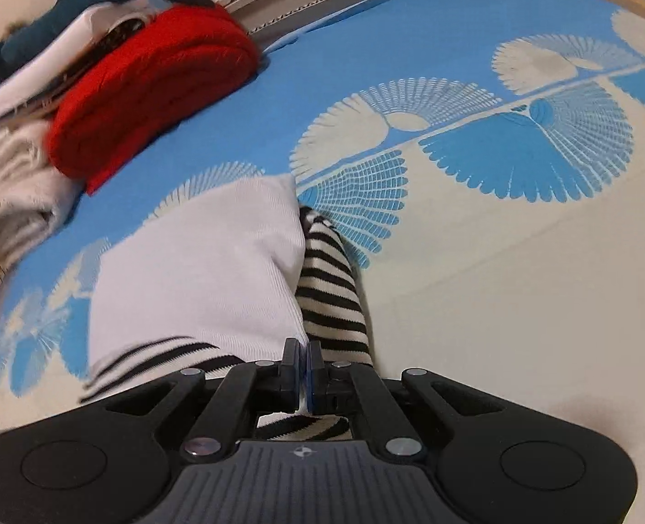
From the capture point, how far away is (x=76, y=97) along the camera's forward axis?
1.855ft

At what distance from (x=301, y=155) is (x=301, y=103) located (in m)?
0.147

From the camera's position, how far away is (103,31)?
55.1cm

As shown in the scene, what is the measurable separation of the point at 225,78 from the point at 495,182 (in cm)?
62.4

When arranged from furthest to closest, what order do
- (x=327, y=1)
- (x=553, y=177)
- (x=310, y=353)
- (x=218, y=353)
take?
(x=327, y=1) > (x=553, y=177) > (x=218, y=353) > (x=310, y=353)

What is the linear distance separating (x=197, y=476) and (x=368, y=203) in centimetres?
30.0

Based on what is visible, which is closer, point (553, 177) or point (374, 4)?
point (553, 177)

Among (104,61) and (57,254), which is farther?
(57,254)

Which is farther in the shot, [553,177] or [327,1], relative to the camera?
[327,1]

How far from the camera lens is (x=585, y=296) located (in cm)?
19.0

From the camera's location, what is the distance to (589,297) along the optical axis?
0.616 feet

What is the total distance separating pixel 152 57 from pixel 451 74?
572 mm

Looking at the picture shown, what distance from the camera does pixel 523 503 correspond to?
0.037 m

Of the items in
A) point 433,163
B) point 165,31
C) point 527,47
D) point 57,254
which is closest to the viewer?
point 433,163

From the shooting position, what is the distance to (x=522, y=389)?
180 millimetres

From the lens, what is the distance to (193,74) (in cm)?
61.8

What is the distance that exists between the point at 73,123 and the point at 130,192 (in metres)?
0.254

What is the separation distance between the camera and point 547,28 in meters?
0.380

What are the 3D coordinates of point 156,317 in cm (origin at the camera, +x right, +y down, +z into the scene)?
(-12.4, 4.2, 23.2)

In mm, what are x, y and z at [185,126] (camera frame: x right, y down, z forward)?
(-305, -308, 683)

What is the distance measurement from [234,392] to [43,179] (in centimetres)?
97.8

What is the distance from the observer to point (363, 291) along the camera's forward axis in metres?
0.270

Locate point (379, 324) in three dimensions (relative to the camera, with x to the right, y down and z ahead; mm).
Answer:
(43, 46, 249)
